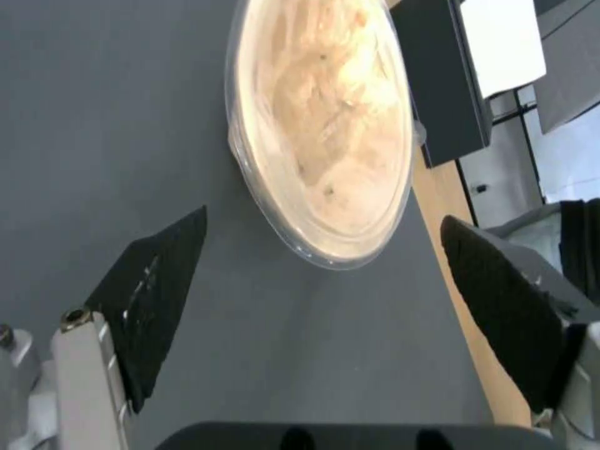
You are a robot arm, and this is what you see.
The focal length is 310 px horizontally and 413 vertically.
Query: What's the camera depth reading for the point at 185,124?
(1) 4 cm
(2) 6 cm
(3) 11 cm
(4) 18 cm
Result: 4
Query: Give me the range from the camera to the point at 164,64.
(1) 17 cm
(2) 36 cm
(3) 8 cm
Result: 1
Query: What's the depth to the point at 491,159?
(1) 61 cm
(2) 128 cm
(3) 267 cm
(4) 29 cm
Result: 3
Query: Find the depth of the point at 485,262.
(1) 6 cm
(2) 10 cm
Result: 2
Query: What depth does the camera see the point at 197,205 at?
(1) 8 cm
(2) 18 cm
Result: 2
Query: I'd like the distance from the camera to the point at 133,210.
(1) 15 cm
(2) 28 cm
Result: 1
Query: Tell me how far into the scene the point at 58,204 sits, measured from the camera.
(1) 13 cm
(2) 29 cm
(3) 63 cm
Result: 1
